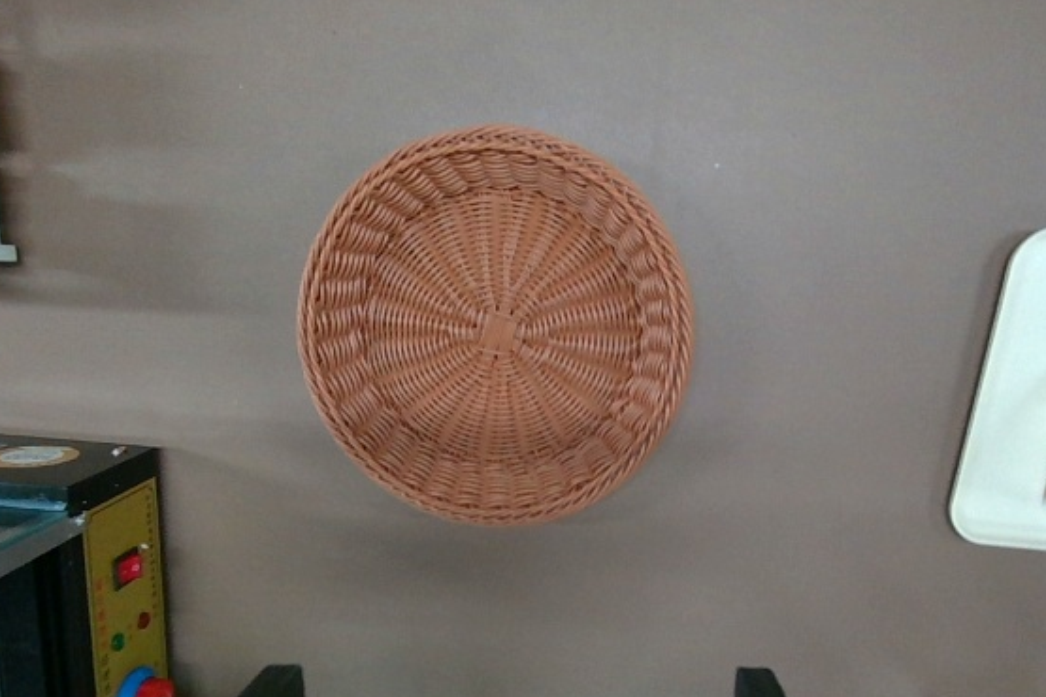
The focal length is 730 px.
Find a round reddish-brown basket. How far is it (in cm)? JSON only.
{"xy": [496, 328], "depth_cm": 58.0}
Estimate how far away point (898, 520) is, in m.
0.636
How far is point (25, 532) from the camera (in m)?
0.473
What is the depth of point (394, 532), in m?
0.636
